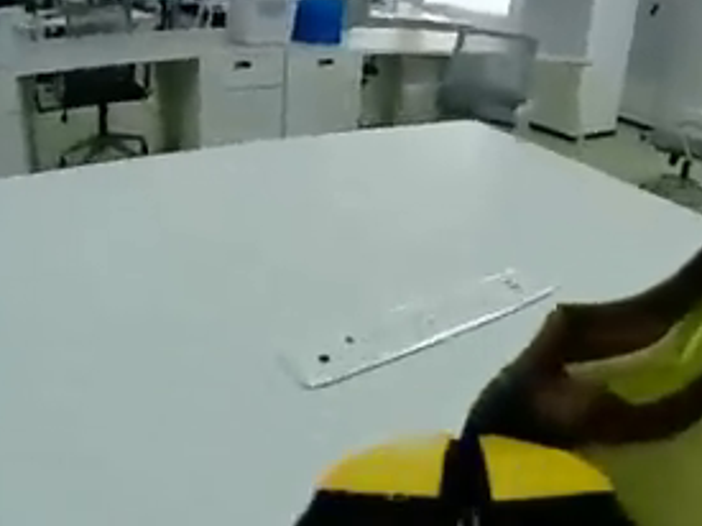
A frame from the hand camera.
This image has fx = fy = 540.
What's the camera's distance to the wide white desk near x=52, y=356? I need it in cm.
41.4
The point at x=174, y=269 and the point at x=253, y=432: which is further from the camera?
point at x=174, y=269
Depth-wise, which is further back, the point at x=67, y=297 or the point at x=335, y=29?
point at x=335, y=29
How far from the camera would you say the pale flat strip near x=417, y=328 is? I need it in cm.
49.0
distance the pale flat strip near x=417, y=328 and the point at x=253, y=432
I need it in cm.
19.0
